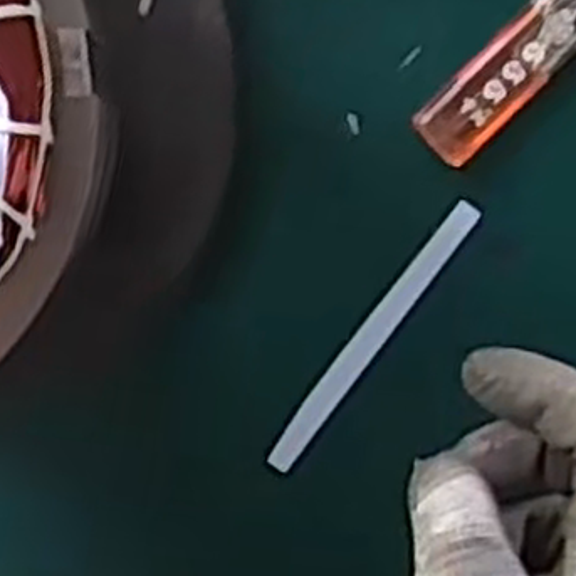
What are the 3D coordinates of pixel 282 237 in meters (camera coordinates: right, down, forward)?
(-0.002, -0.017, 0.425)

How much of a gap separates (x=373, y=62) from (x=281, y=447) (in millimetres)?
132

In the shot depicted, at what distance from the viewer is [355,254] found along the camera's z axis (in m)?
0.43

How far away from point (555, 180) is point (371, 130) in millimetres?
64

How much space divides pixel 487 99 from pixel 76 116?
181mm

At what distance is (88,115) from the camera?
0.27 metres

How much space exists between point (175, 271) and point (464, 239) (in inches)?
3.84

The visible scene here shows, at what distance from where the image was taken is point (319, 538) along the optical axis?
1.424 ft

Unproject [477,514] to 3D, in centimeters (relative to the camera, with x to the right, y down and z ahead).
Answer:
(4.4, 5.2, 29.6)

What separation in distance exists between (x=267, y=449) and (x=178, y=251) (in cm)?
7.5

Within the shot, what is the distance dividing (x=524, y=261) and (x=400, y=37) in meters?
0.09

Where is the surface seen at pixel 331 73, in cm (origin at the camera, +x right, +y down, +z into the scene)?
(1.4, -7.0, 41.7)

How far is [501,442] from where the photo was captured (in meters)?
0.33

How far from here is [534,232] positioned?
430 mm

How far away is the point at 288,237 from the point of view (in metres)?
0.42

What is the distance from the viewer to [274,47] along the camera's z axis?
1.346 ft

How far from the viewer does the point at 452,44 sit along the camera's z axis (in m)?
0.42

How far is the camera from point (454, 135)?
0.42 metres
